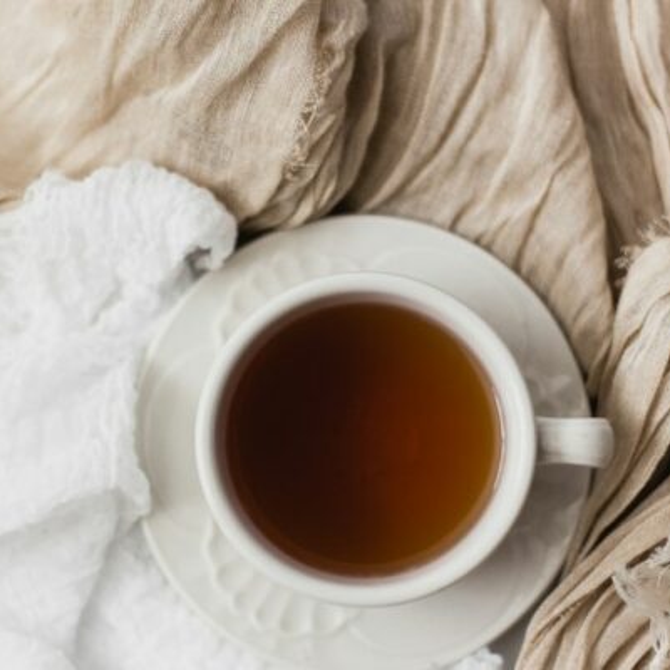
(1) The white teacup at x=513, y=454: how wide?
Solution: I'd say 9.0 centimetres.
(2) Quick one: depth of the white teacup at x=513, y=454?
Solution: It's roughly 55.9 centimetres from the lens.
